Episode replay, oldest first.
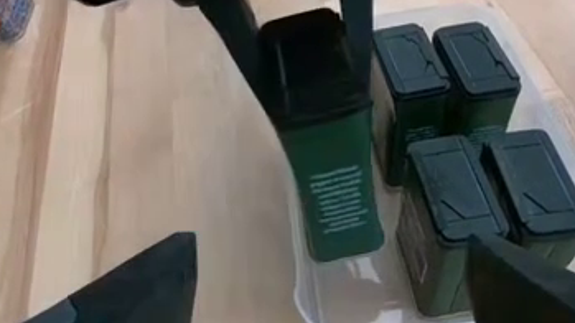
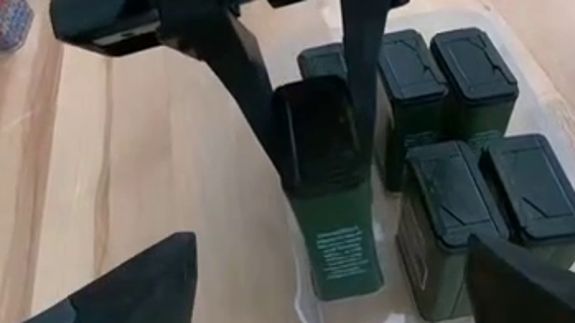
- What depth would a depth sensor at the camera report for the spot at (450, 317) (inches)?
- The camera is 10.9 in from the spot at (450, 317).
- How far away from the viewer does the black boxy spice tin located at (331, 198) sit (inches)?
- Roughly 7.3 in from the viewpoint.
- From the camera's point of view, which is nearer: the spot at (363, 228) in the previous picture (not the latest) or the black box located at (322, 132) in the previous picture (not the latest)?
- Going with the black box located at (322, 132) in the previous picture (not the latest).
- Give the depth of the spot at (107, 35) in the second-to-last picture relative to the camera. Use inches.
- Depth: 18.7 in.
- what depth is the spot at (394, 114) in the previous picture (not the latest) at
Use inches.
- Around 11.3 in.
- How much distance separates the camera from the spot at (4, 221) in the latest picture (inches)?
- I'd say 14.3 in.
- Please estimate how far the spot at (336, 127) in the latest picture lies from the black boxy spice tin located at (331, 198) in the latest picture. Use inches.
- Looks like 1.1 in.
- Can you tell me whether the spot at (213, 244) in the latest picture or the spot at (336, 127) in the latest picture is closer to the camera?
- The closer one is the spot at (336, 127) in the latest picture.
